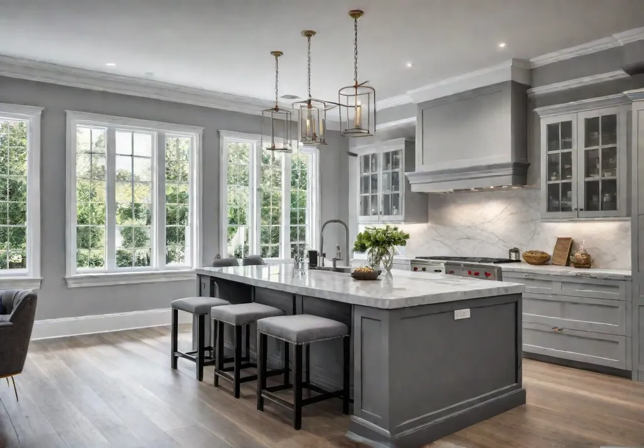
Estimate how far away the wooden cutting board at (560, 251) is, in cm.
517.2
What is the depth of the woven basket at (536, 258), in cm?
527.0
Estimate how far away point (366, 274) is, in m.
3.607
